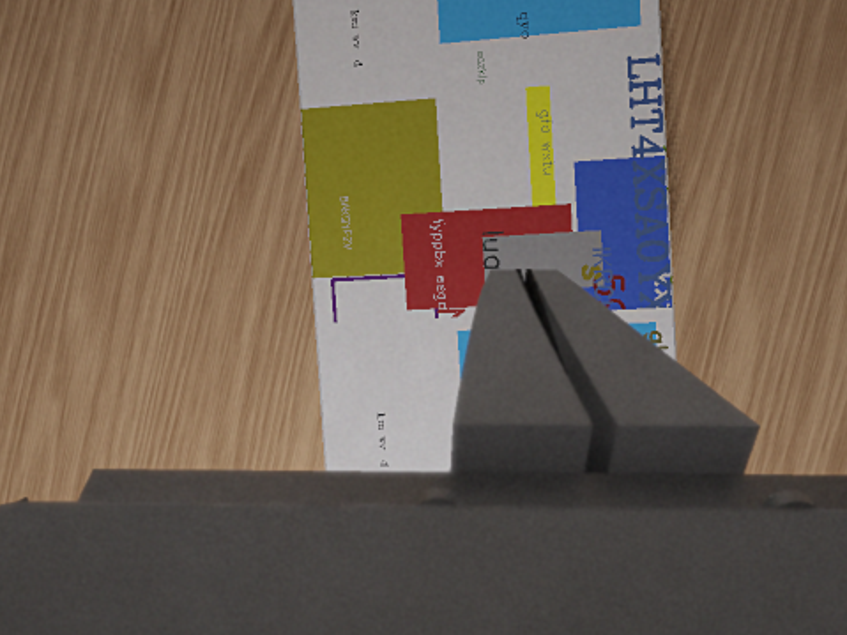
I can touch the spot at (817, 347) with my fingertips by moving 5.1 in to the right, 3.3 in down and 3.9 in forward.
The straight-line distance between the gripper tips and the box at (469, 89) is 3.8 in.
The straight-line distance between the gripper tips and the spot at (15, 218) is 8.9 in.
